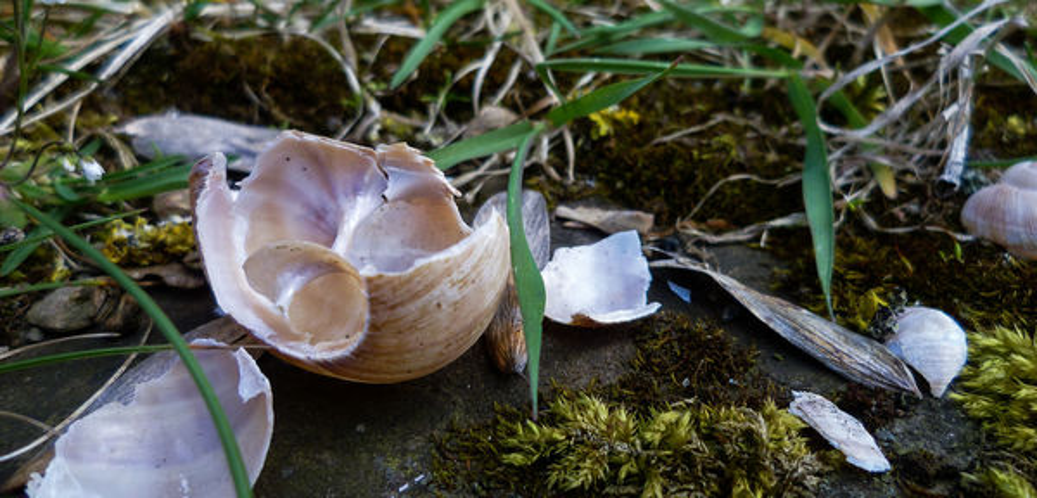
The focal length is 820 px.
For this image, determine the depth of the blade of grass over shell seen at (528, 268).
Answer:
8.8 centimetres
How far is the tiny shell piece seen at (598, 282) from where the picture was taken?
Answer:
9.9 centimetres
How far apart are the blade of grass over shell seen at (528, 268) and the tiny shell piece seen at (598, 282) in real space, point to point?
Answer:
1.5 centimetres
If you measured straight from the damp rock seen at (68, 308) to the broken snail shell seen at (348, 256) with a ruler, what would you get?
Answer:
3.4 centimetres
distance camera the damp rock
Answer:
9.6 centimetres
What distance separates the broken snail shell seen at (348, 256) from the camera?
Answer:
9.3 centimetres
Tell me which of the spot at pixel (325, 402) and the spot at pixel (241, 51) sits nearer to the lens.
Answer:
the spot at pixel (325, 402)
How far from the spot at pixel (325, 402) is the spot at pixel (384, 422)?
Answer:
0.7 centimetres
